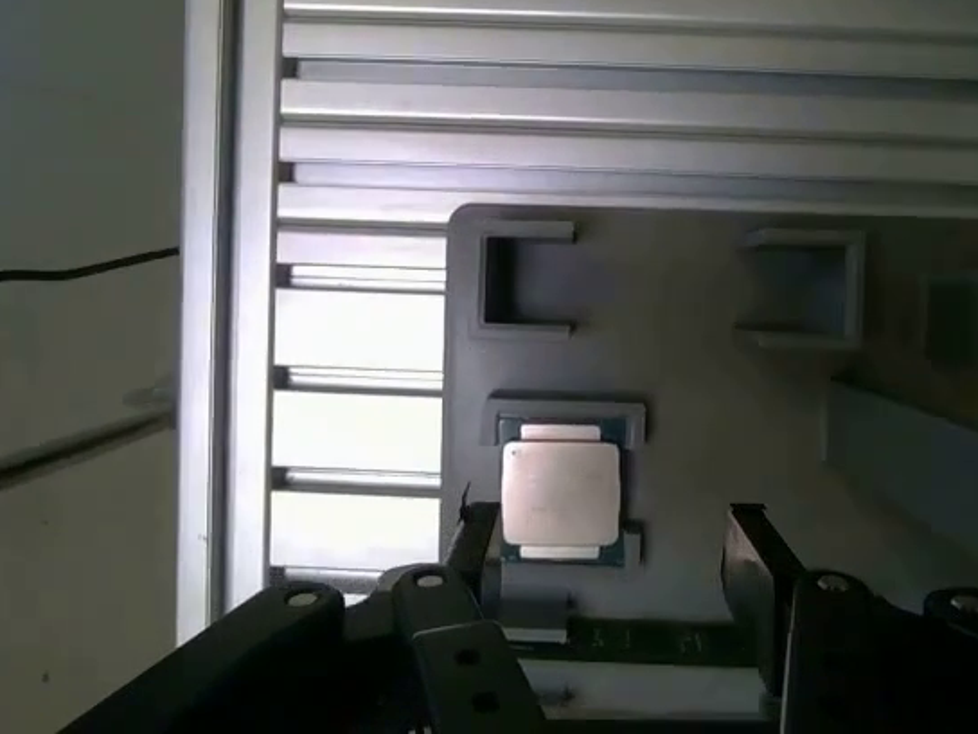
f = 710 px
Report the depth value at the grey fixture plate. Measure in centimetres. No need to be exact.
27 cm.
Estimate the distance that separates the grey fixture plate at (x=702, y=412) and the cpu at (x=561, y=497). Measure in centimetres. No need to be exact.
6 cm.
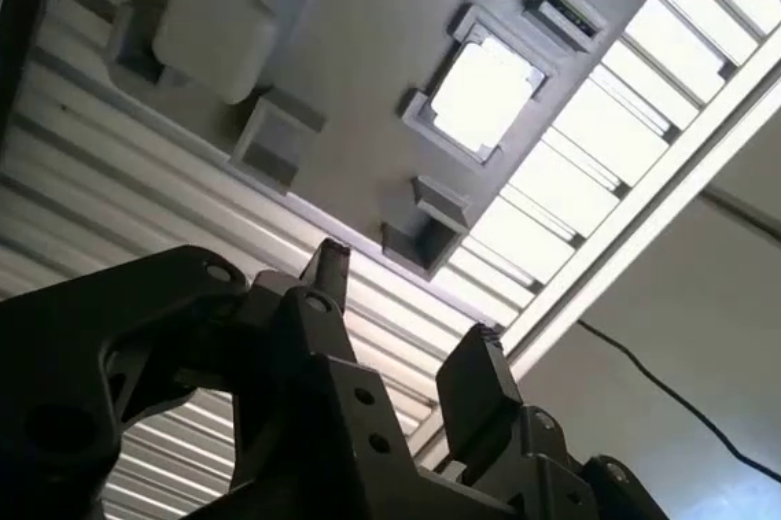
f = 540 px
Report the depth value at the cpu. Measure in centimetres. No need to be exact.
28 cm.
